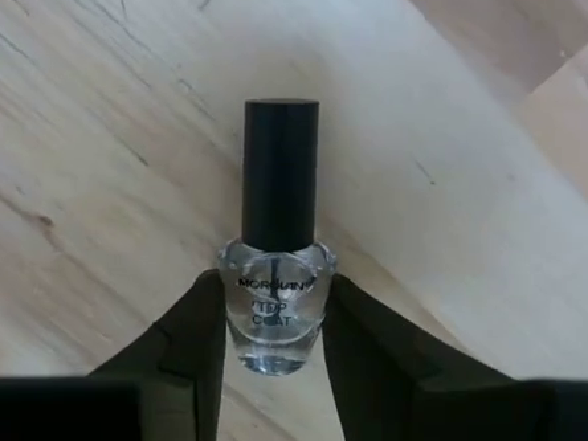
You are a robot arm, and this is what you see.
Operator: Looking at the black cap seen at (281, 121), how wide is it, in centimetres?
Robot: 1.4 cm
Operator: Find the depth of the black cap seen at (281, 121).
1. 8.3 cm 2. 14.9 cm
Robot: 1. 8.3 cm
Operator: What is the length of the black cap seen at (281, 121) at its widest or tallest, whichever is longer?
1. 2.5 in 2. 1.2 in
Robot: 2. 1.2 in
